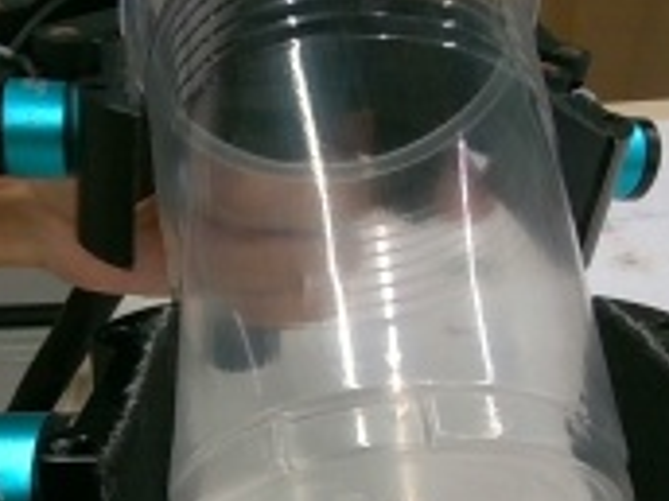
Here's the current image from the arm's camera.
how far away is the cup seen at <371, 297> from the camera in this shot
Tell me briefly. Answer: In this image, the depth of the cup seen at <371, 297> is roughly 8.3 cm.
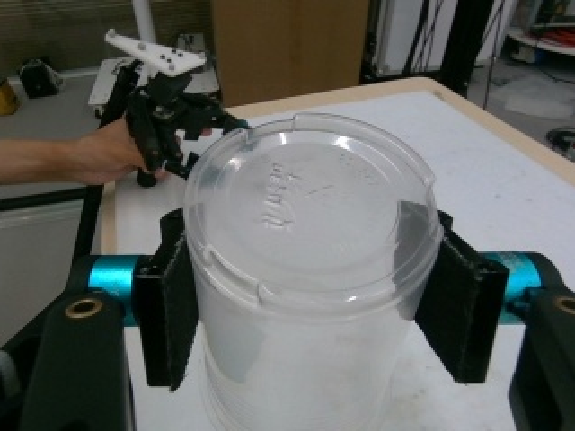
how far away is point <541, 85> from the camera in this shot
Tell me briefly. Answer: In this image, the depth of point <541, 85> is roughly 228.3 cm.
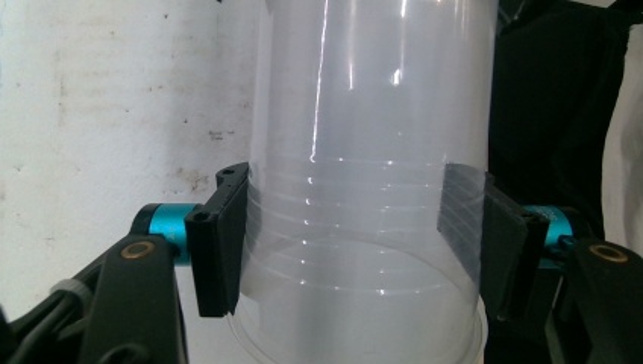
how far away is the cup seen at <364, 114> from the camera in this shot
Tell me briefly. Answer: In this image, the depth of the cup seen at <364, 114> is roughly 8.5 cm.
